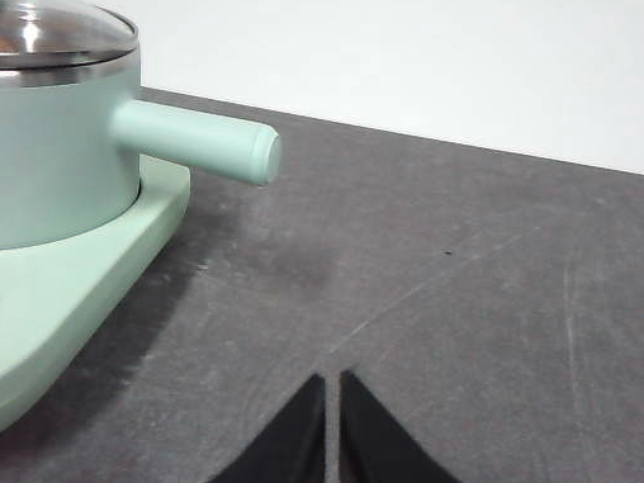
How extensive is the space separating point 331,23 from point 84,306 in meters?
0.51

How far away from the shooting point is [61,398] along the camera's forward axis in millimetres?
277

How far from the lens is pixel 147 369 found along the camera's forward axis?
301mm

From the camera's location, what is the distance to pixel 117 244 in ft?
0.98

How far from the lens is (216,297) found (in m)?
0.36

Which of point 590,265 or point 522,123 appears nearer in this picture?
point 590,265

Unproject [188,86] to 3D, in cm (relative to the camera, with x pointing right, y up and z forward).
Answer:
(-16.8, 19.4, 72.7)

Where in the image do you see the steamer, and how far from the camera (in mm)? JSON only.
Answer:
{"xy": [22, 143], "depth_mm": 262}

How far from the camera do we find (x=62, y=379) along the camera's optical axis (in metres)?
0.29

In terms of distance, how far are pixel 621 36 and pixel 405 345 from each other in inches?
19.16

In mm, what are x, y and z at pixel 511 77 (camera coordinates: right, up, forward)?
(219, 189, 664)

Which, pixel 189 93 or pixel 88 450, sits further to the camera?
pixel 189 93

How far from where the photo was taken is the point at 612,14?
619mm

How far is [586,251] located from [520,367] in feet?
0.64

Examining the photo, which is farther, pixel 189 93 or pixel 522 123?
pixel 189 93

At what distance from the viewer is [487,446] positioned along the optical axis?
0.28 m

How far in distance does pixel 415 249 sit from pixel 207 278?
0.558 feet

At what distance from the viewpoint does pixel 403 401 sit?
306mm
